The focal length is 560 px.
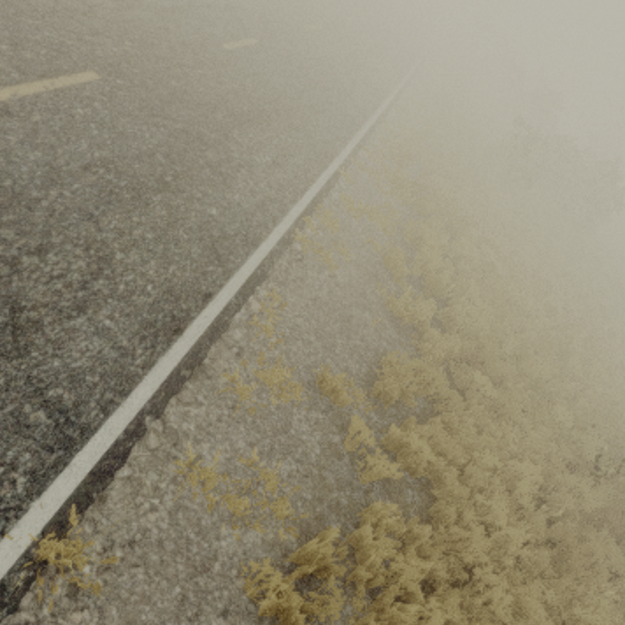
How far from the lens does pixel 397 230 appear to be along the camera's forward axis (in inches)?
520

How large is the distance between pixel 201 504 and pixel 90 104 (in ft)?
19.8

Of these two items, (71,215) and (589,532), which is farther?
(589,532)

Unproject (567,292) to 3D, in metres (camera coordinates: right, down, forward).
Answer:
(8.71, -0.67, 18.58)

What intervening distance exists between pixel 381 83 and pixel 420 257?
12.8 metres

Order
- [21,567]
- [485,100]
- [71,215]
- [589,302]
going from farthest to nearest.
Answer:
[485,100]
[589,302]
[71,215]
[21,567]

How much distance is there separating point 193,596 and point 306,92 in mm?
13212

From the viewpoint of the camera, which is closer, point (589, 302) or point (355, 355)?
point (355, 355)

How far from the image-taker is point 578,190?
90.6 ft

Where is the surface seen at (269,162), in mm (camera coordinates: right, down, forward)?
(-779, -2841, 10883)

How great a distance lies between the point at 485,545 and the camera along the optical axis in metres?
6.71

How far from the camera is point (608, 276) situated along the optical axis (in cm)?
2407

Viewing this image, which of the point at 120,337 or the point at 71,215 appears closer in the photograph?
the point at 120,337

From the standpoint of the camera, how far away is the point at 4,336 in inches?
202

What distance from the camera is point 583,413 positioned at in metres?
12.8

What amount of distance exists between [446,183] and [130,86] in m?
10.8

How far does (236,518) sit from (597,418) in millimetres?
9599

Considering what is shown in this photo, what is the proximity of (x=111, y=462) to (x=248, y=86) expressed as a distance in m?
9.89

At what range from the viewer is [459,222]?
1523 centimetres

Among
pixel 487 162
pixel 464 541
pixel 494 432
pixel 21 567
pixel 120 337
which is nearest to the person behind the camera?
pixel 21 567

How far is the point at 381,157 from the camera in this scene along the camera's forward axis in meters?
16.1

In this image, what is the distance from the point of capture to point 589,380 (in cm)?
1364

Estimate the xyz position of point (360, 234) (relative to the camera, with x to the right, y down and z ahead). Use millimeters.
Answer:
(1050, -1621, 11795)
